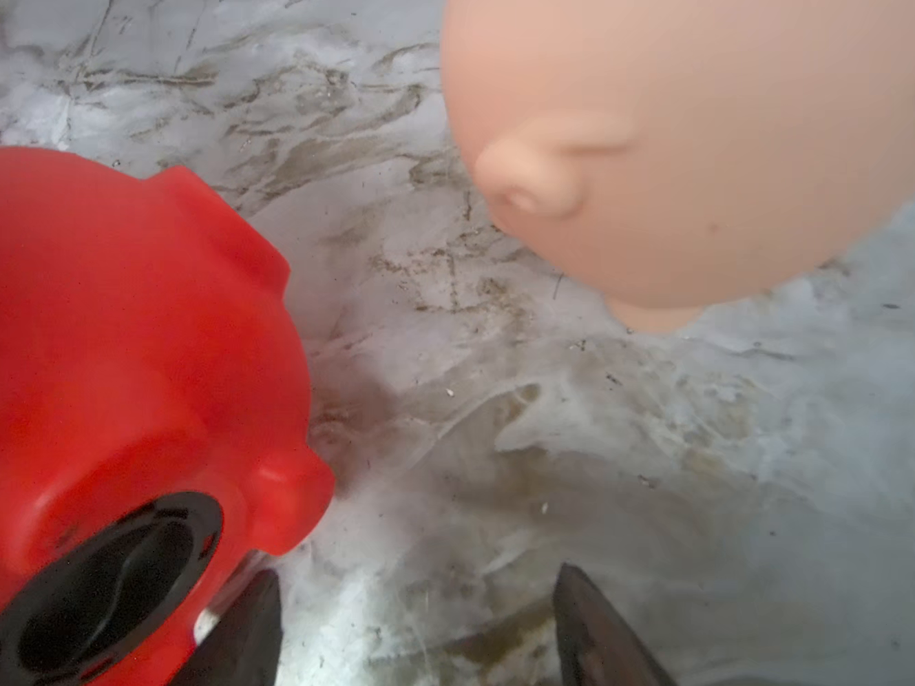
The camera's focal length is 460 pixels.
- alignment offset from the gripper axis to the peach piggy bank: right: 4 centimeters, then up: 9 centimeters
